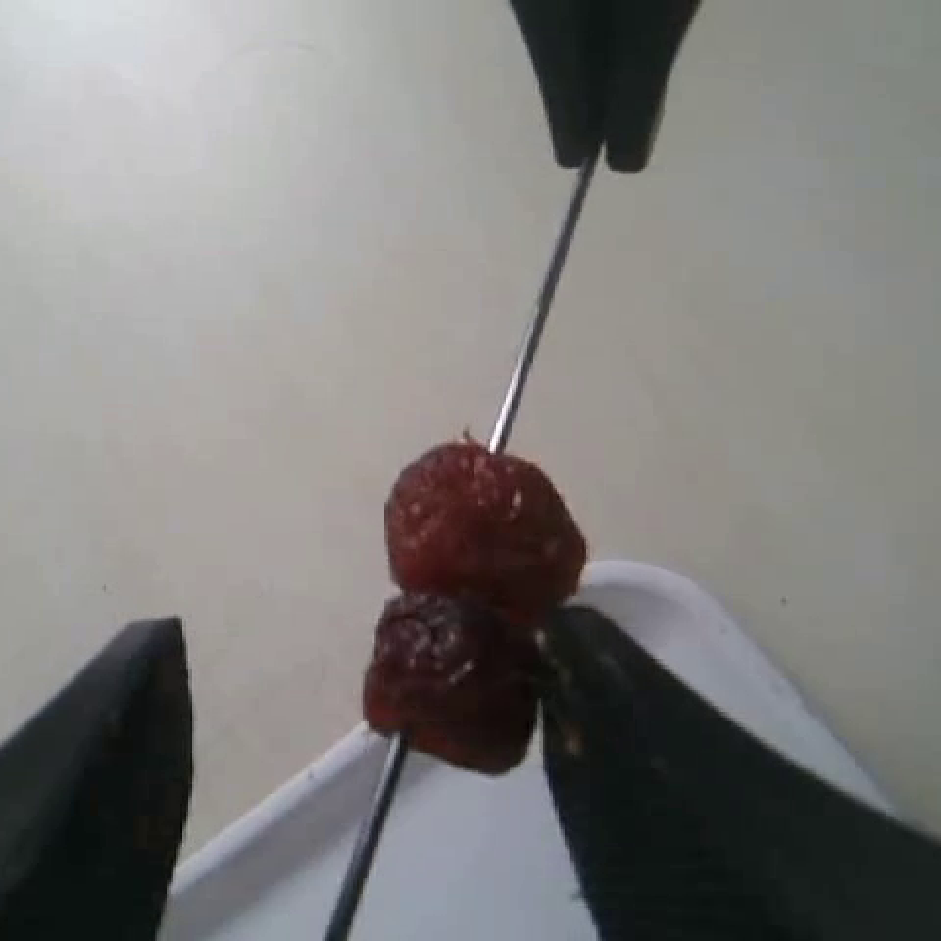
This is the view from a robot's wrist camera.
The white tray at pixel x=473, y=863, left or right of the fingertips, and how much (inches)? Right by 1.2 in
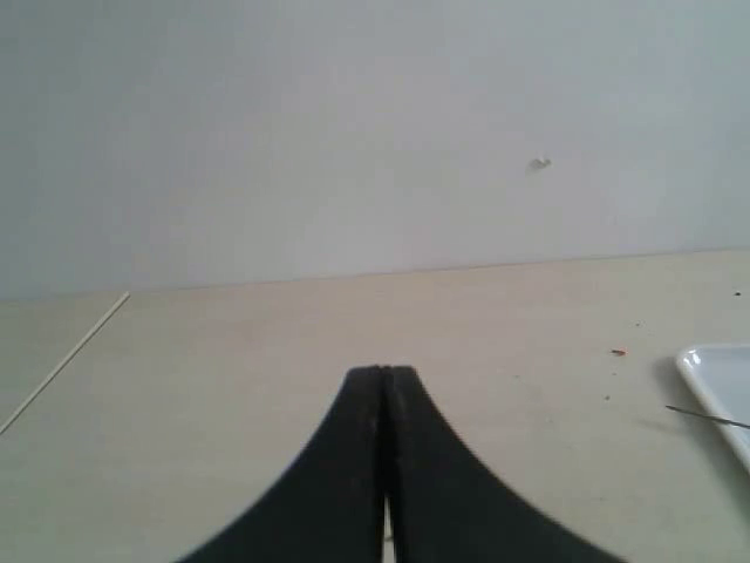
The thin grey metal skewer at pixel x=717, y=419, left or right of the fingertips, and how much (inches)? Right by 9.6 in
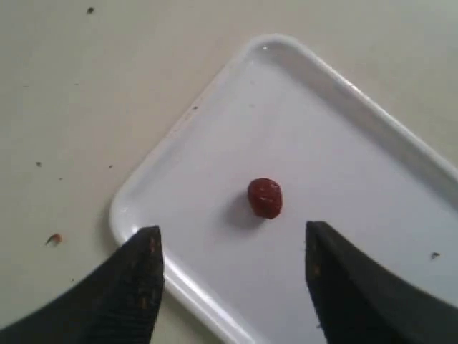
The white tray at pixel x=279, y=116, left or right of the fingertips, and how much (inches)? Right by 1.4 in
